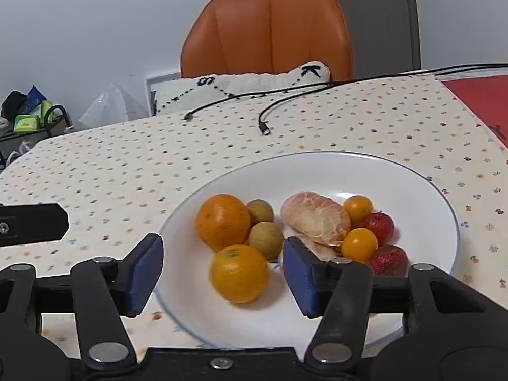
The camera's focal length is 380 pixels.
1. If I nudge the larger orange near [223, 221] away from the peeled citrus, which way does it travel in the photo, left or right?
Left.
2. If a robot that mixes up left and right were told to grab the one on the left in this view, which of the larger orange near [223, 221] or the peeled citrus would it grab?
The peeled citrus.
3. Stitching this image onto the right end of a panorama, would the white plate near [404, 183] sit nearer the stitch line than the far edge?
No.
